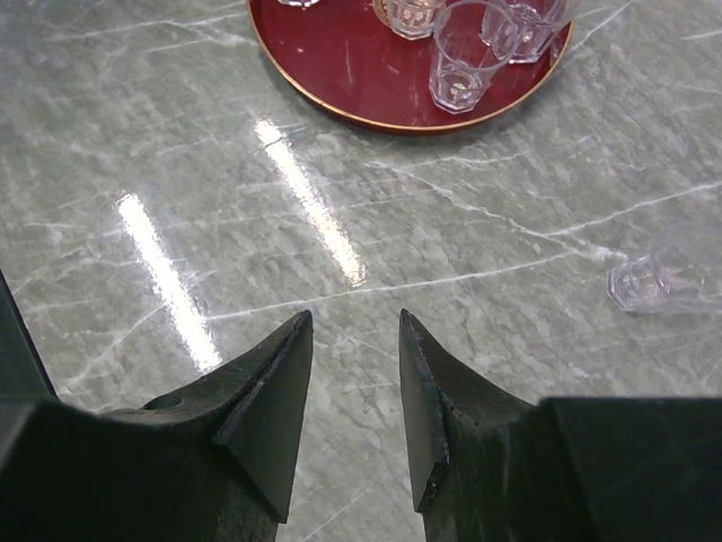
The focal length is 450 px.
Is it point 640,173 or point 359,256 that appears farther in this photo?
point 640,173

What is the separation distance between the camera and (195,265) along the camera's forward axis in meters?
0.36

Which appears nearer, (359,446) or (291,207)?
(359,446)

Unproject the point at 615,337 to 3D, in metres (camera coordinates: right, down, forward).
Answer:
(0.201, 0.056, 0.360)

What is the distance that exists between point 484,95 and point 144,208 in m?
0.31

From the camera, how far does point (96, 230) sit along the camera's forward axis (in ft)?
1.20

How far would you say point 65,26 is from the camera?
1.341 ft

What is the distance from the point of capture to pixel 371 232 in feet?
1.22

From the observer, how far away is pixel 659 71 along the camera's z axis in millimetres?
422

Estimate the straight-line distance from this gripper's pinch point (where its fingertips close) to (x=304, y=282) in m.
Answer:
0.22

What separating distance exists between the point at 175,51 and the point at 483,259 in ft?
1.11

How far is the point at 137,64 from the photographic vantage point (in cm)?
40.2

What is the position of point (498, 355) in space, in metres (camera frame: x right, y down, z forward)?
(0.102, 0.069, 0.353)

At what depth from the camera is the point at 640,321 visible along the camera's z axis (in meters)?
0.36

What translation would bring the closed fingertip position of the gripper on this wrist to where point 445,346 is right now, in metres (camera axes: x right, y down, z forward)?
(0.065, 0.043, 0.204)

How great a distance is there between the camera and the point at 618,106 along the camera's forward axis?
0.41 metres

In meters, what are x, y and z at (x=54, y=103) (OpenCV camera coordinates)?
(-0.280, -0.147, 0.390)

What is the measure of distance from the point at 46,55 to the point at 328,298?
13.51 inches

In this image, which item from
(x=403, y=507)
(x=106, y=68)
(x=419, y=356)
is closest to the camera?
(x=419, y=356)

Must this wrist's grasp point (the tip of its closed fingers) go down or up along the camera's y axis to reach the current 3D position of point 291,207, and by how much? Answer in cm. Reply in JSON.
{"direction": "up", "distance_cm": 7.0}

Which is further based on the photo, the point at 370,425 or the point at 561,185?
the point at 561,185

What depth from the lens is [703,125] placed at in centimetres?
41.0

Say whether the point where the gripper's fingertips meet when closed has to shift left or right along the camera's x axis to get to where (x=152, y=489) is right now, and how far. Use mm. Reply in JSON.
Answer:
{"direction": "left", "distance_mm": 20}

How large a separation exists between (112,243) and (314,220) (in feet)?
0.55

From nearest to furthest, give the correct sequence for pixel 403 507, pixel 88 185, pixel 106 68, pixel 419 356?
pixel 419 356
pixel 403 507
pixel 88 185
pixel 106 68

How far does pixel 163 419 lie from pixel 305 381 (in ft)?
0.25

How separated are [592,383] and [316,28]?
39.4 centimetres
